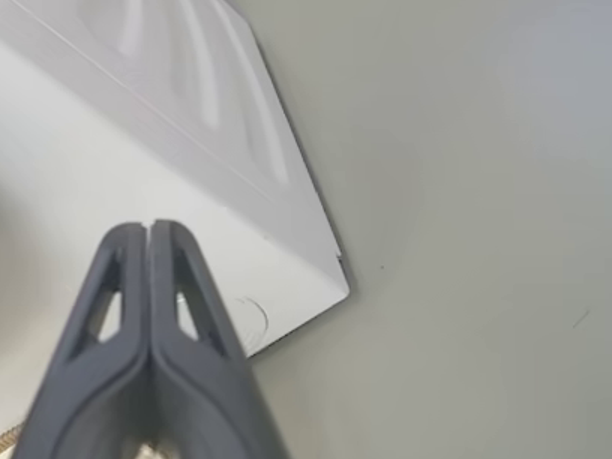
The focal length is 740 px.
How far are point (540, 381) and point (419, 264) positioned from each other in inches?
4.97

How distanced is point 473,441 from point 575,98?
25.7 centimetres

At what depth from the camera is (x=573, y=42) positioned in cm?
61.1

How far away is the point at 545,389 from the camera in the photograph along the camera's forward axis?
51.3 cm

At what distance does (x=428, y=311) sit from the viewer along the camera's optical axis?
0.58 metres

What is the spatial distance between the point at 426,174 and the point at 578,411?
0.708 feet

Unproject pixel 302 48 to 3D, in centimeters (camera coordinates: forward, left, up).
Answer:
(81.0, 0.3, 19.7)

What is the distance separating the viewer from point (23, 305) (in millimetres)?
518

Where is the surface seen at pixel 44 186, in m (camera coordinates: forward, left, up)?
(0.442, 0.162, 0.024)

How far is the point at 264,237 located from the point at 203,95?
0.13 metres

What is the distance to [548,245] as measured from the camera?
0.55 metres

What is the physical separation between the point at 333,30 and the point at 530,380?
418mm

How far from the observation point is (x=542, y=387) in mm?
514

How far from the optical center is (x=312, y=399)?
24.01 inches

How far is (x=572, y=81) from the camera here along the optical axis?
1.965 feet

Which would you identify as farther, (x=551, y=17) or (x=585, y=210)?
(x=551, y=17)

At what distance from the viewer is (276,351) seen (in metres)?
0.65

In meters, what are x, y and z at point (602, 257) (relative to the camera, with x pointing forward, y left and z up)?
(0.527, -0.182, -0.015)

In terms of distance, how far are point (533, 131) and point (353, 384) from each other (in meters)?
0.23
